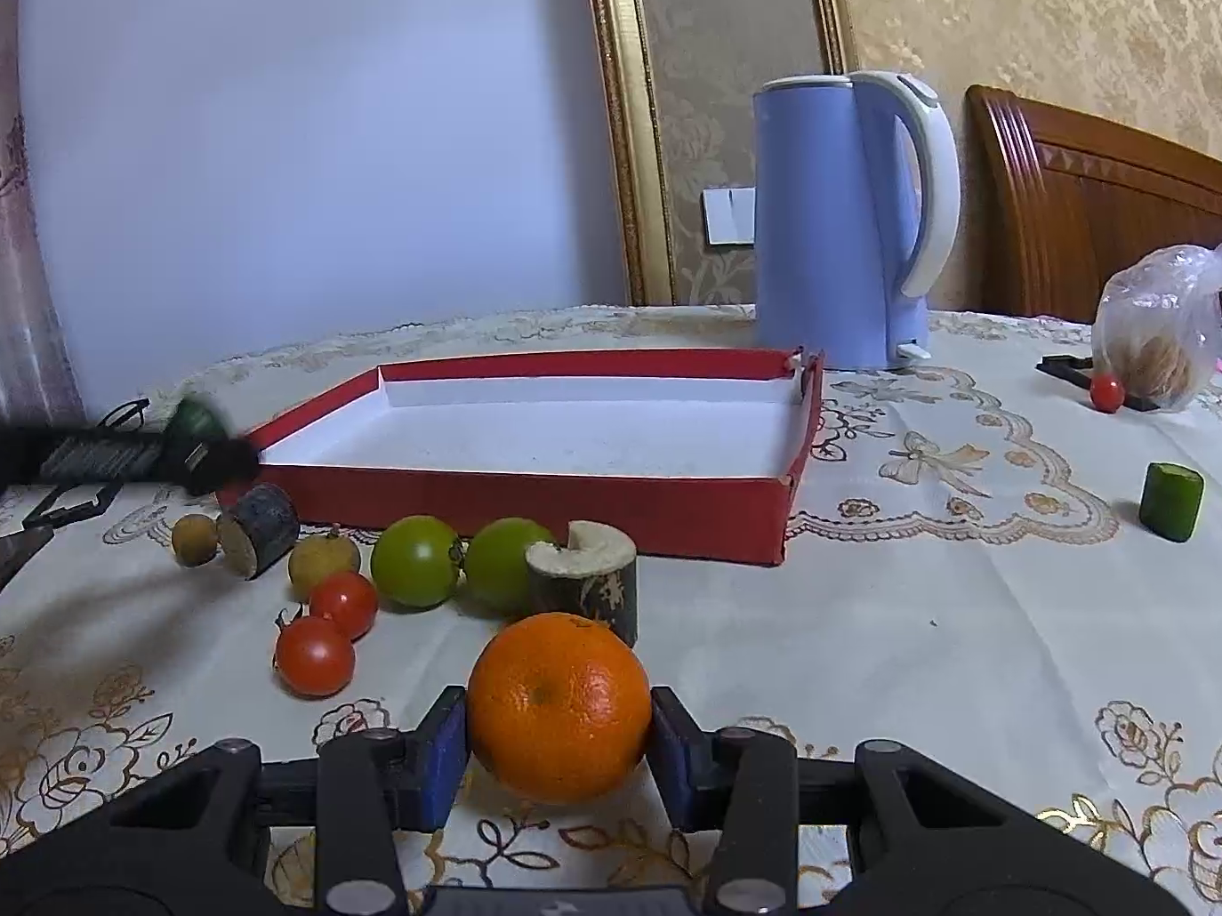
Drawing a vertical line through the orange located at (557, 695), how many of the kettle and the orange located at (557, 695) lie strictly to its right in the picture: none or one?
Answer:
One.
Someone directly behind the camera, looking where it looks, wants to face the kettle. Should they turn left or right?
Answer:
Right.
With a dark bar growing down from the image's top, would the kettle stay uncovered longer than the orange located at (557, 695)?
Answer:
No.
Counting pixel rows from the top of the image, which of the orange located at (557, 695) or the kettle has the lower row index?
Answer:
The kettle.
